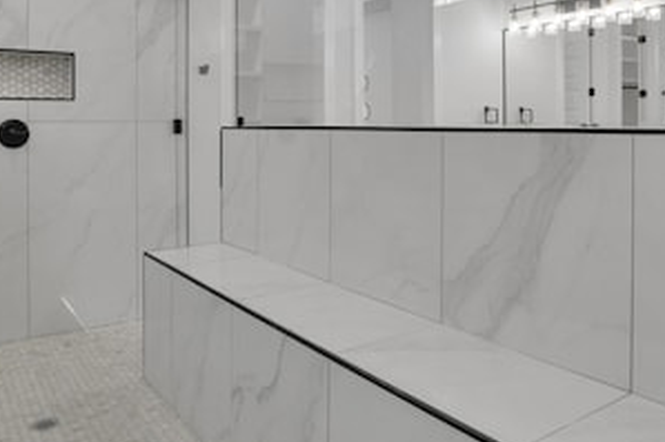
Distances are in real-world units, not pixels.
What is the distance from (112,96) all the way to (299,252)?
1.76m

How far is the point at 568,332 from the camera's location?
5.01ft

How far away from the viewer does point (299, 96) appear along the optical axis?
2.56m

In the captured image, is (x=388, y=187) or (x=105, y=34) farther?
(x=105, y=34)

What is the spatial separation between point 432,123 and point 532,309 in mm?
612

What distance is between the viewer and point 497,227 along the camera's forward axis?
5.49 ft

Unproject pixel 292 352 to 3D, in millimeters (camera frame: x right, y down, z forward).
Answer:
(-108, 354, 1834)

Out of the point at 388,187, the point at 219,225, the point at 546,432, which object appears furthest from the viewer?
the point at 219,225

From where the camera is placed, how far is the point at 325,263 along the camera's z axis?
240cm

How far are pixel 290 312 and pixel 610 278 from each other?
1.00 metres

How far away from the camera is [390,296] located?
2.09 m

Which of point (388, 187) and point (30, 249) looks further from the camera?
point (30, 249)

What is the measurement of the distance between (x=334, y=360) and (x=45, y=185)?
97.4 inches

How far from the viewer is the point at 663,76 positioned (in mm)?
1270

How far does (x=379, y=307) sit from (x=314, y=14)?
3.83 ft

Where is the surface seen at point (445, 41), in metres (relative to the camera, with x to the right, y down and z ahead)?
(0.34, -0.54, 1.81)

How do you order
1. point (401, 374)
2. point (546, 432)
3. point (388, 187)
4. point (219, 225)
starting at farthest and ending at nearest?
point (219, 225) → point (388, 187) → point (401, 374) → point (546, 432)

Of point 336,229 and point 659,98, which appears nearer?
point 659,98

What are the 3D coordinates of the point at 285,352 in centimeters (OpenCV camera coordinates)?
(-13, 36, 186)

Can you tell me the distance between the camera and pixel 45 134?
3457mm

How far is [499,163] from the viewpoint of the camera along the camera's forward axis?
1.64m

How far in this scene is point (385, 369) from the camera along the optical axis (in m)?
1.58

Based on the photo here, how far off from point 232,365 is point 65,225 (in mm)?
1874
